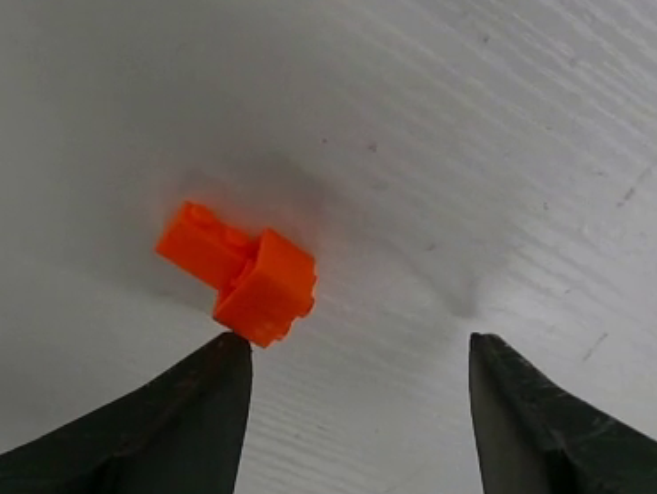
(1) how far the white bench at (608, 68) from the orange brick at (240, 270)
A rough figure will do.
Solution: 3 inches or so.
(2) Which is the more faraway one, the white bench at (608, 68) or the spot at pixel (430, 477)?
Solution: The spot at pixel (430, 477) is deeper.
(3) How far from the spot at pixel (6, 198) is the spot at pixel (647, 425)? A rough figure will do.
Solution: Around 6 inches.
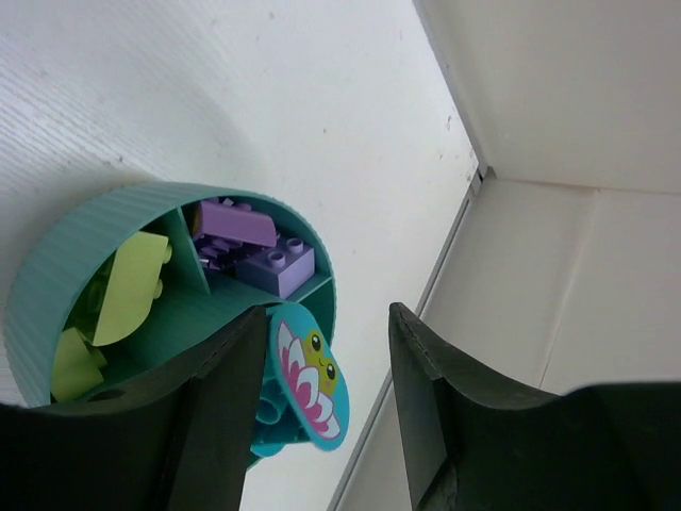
(4) how far the spot at pixel (394, 270) from the spot at pixel (418, 451)
A rough figure will do.
Solution: 15 inches or so.
(5) Which is the more faraway one, the oval blue lego at (306, 378) or the spot at pixel (532, 471)?
Solution: The oval blue lego at (306, 378) is deeper.
(6) How far from the oval blue lego at (306, 378) is the spot at pixel (476, 407)? A rough figure will do.
Solution: Around 4 inches.
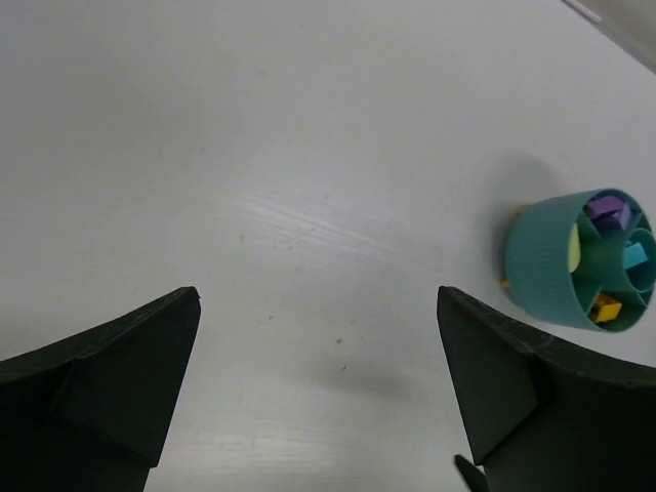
(7) how far the spot at pixel (188, 425) from the cup at (578, 256)
A rough figure will do.
Solution: 16 inches or so.
(8) Which is the more faraway one, the spot at pixel (188, 425) or the purple brick at (608, 209)?
Solution: The purple brick at (608, 209) is deeper.
(9) How far from the spot at pixel (187, 147) is the purple brick at (608, 209)? A rough figure will do.
Solution: Around 15 inches.
